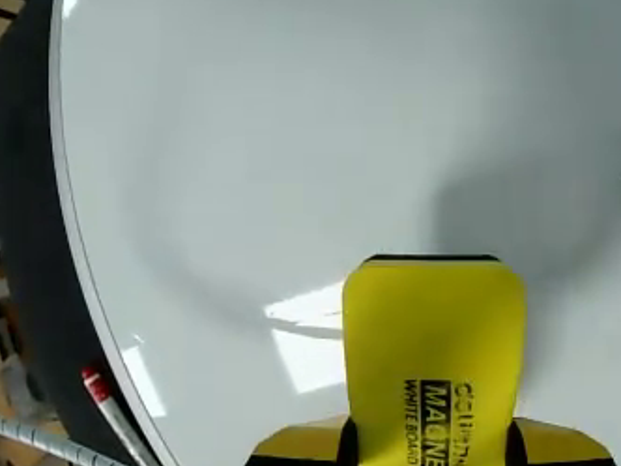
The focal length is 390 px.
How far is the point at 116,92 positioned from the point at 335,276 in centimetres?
19.0

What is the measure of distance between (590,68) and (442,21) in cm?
7.5

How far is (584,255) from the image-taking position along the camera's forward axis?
149 millimetres

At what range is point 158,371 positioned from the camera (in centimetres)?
23.9

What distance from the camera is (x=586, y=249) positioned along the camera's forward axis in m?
0.149

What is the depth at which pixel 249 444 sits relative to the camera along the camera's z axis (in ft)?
0.729

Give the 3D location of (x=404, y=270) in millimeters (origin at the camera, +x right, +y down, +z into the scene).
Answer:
(22, 9, 89)

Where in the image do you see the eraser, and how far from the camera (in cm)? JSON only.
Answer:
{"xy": [433, 358], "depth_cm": 8.7}

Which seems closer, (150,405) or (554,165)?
(554,165)

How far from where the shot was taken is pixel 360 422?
0.094 meters

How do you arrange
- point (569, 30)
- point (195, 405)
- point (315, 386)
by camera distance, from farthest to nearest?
point (195, 405), point (315, 386), point (569, 30)

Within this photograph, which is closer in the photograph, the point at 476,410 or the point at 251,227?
the point at 476,410

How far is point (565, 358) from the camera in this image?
156 millimetres

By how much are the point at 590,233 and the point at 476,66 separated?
9.6 cm

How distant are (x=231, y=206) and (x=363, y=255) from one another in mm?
75

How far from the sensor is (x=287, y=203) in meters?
0.195

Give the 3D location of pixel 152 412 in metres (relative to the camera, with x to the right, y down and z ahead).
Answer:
(-0.122, 0.122, 0.248)

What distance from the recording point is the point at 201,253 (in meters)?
0.215
